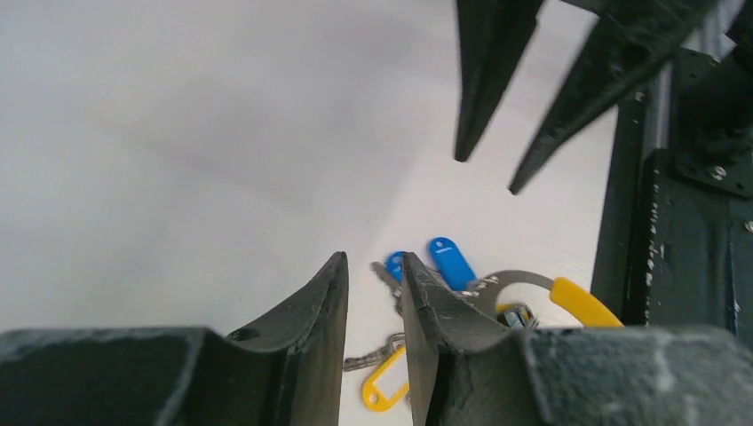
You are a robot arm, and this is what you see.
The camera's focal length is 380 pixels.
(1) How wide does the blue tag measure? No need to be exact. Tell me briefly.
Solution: Just about 0.02 m.
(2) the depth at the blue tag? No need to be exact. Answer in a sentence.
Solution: I'd estimate 0.29 m.
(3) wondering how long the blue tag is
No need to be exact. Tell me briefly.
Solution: About 0.05 m, I think.
